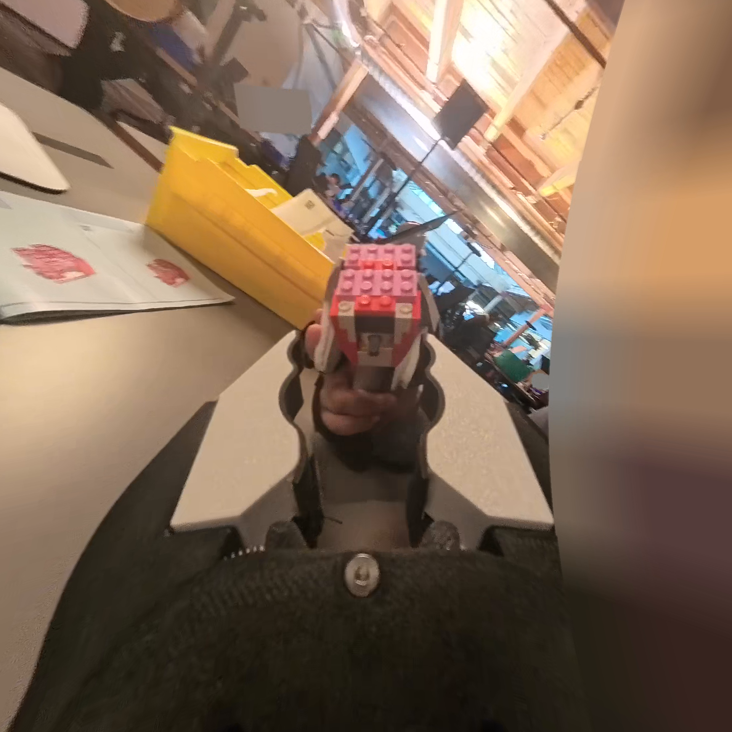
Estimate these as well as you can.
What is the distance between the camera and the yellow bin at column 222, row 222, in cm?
33.5 centimetres.
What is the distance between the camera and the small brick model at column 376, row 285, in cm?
14.8 centimetres.
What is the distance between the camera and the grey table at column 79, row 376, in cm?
16.1 centimetres.
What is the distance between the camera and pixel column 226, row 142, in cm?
245.0 centimetres.
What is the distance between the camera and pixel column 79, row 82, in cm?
186.7 centimetres.
